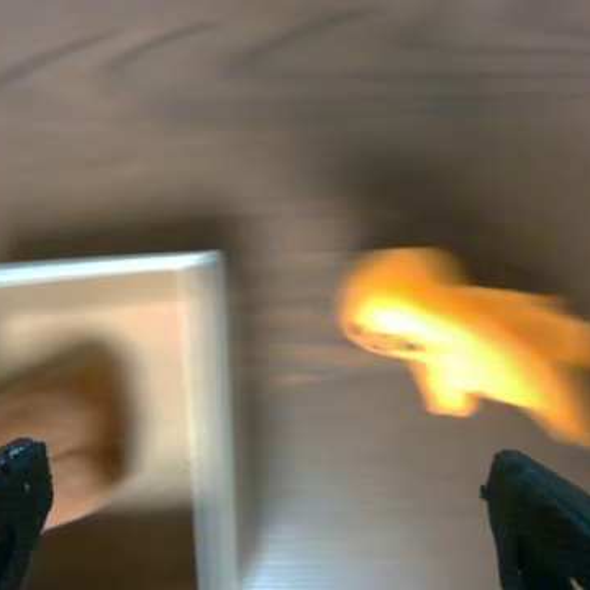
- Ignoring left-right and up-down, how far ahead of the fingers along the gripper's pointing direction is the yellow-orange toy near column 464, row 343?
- Roughly 19 centimetres
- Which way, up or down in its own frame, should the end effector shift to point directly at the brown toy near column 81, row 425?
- Down
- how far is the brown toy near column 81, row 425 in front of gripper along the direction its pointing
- Roughly 16 centimetres
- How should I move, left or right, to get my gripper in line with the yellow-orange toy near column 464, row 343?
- Right
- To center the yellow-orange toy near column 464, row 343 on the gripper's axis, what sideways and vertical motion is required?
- Right by 11 centimetres / down by 8 centimetres
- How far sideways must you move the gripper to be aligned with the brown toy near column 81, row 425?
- Left by 10 centimetres
